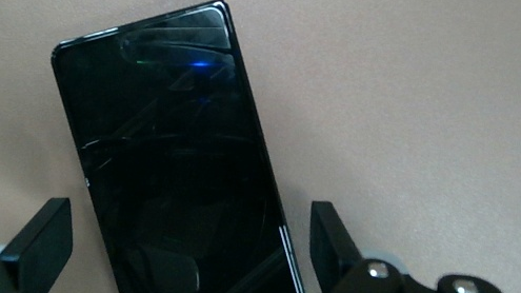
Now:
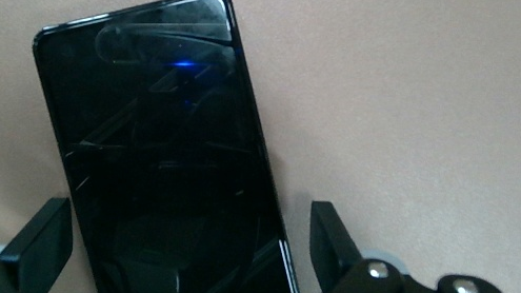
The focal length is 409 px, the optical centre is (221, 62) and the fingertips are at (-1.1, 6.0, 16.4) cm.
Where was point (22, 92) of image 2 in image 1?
[43, 100]
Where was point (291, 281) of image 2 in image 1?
[292, 270]
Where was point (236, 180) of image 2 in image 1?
[238, 176]
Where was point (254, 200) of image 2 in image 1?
[258, 193]
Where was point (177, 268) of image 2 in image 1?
[193, 255]
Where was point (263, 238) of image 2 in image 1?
[268, 230]
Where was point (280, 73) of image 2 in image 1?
[278, 76]
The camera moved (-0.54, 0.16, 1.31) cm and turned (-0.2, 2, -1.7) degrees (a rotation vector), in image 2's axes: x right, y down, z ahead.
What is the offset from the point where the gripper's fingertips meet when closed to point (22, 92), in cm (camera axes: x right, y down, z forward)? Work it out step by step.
Same point in image 1: (43, 100)
Lens distortion: small
With the camera's turn undone = (43, 100) rotated by (0.2, -2, 1.7) degrees = (25, 94)
Parallax in x = 25 − 22 = 3 px, too small to triangulate
Depth ≈ 15.1 cm
Right of the camera = (x − centre x) × depth ÷ focal length = (22 − 221) × 15.1 ÷ 409 = -7.3 cm
Down from the camera = (y − centre y) × depth ÷ focal length = (92 − 62) × 15.1 ÷ 409 = 1.1 cm
From the fingertips = (right, down, depth) − fingertips = (-7.3, 1.1, 15.1) − (-1.1, 6.0, 16.4) = (-6.2, -4.9, -1.3) cm
Between the fingers? no
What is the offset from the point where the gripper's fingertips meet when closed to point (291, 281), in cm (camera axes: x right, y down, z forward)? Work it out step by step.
Same point in image 1: (292, 270)
Lens distortion: small
With the camera's turn undone = (292, 270) rotated by (0.2, -2, 1.7) degrees = (271, 269)
Parallax in x = 271 − 291 = -20 px
Pixels from centre = 271 − 221 = 50 px
Depth = (focal length × move right − pixels from centre × move ahead) ÷ parallax = (409 × (-0.54) − 50 × 1.31) ÷ (-20) = (-220.86 − 65.5) ÷ (-20) = -286.36 ÷ (-20) = 14.3 cm
Right of the camera = (x − centre x) × depth ÷ focal length = (291 − 221) × 14.3 ÷ 409 = 2.4 cm
Down from the camera = (y − centre y) × depth ÷ focal length = (281 − 62) × 14.3 ÷ 409 = 7.7 cm
From the fingertips = (right, down, depth) − fingertips = (2.4, 7.7, 14.3) − (-1.1, 6.0, 16.4) = (3.5, 1.7, -2.1) cm
Between the fingers? maybe
